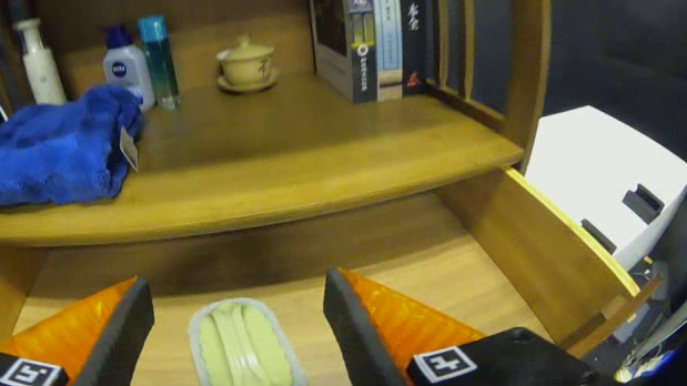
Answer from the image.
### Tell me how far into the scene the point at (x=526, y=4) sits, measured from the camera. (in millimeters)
240 mm

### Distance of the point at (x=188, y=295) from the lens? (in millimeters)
324 mm

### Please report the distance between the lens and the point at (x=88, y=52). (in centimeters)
42 cm

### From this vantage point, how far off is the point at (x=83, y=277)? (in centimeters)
32 cm

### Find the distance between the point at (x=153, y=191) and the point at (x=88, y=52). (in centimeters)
36 cm

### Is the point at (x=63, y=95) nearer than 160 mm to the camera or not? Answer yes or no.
no

